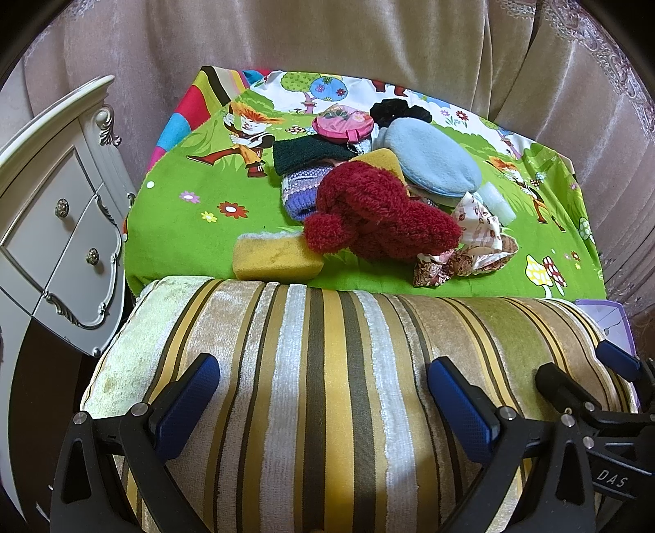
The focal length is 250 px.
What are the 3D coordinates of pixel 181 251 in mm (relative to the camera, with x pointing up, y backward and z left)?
(30, -209, 133)

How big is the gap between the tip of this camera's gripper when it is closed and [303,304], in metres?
0.03

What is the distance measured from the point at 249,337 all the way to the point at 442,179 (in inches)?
9.16

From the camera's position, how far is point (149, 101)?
1.265 ft

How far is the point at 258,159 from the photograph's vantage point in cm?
32.9

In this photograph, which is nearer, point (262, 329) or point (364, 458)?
point (364, 458)

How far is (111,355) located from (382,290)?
0.22 m

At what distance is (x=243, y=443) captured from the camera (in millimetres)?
82

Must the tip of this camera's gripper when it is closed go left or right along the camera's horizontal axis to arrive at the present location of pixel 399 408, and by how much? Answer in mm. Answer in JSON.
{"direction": "right", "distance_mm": 33}

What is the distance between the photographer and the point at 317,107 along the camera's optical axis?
49.9cm

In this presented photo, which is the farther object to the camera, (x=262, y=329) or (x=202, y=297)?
(x=202, y=297)

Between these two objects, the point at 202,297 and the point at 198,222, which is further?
the point at 198,222

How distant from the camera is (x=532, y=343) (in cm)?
11.7

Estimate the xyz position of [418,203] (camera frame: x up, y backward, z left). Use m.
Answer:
(0.056, -0.163, -0.068)

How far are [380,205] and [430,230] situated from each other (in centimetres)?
5.3

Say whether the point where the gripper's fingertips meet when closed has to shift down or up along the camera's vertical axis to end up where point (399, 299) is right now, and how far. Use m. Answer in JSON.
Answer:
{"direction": "up", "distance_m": 0.024}

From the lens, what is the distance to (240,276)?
0.573ft

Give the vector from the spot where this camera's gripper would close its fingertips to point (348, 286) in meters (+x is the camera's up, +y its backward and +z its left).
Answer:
(0.032, -0.090, -0.022)

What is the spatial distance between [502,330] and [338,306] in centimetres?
10.6

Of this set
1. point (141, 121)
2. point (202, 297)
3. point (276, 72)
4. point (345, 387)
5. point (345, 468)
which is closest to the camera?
point (345, 468)

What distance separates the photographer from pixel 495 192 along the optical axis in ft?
0.91

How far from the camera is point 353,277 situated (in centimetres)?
22.6

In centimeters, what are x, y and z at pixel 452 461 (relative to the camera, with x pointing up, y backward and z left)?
(-7.2, -7.4, -5.3)

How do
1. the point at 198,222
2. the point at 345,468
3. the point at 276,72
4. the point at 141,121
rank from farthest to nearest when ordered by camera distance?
the point at 276,72 > the point at 141,121 > the point at 198,222 > the point at 345,468

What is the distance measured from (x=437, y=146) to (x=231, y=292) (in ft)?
0.81

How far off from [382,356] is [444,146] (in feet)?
0.77

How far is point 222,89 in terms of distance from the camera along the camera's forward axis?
0.33m
